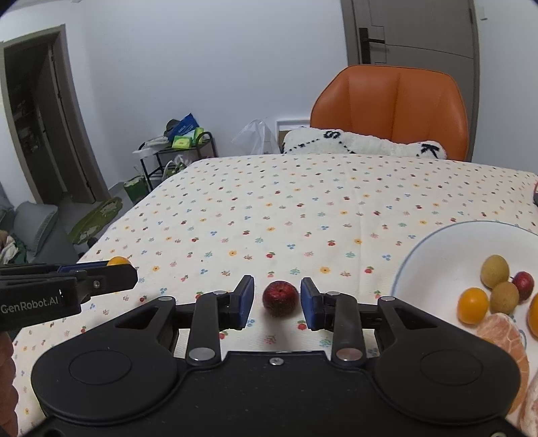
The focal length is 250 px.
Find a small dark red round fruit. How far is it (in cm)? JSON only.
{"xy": [280, 298], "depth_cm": 16.5}
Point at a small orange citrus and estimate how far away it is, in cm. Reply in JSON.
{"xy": [473, 305], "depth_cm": 11.9}
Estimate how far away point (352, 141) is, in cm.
63.1
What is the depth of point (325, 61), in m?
1.30
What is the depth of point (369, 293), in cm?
17.6
